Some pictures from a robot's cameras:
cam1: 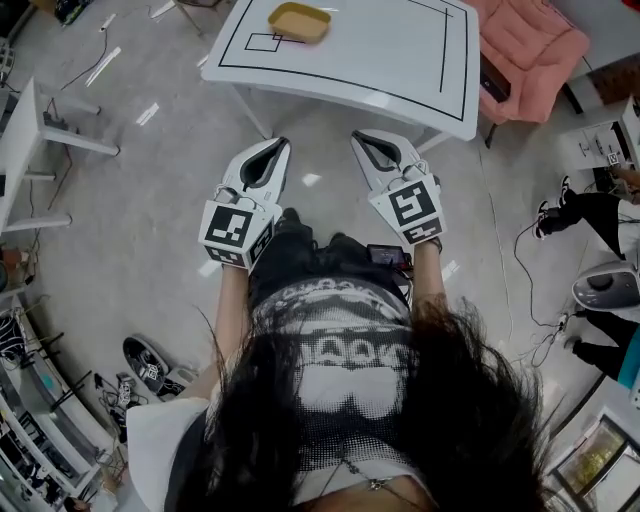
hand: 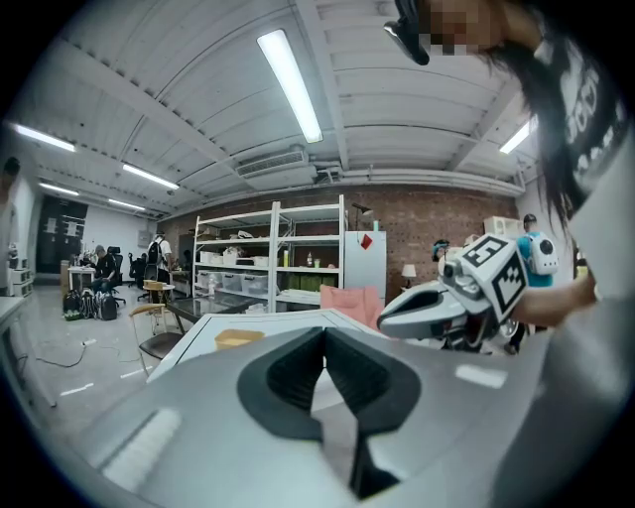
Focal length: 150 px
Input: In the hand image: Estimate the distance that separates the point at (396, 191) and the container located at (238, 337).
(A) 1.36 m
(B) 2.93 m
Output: B
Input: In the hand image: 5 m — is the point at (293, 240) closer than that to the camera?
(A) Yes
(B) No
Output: A
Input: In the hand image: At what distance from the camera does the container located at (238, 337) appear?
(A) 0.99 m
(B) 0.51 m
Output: B
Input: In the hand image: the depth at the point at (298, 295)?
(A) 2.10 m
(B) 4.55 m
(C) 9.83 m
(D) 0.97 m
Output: A
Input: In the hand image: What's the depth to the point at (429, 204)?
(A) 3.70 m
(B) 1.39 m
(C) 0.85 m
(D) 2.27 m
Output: D
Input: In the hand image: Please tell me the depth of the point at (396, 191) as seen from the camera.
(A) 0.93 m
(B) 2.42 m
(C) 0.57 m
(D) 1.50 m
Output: B
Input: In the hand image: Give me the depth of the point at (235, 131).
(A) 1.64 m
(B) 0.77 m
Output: A
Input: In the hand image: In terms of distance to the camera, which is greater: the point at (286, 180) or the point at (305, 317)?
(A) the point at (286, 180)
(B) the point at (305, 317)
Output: A
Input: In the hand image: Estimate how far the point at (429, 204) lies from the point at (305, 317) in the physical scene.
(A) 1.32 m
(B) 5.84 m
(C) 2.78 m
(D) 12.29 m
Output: C
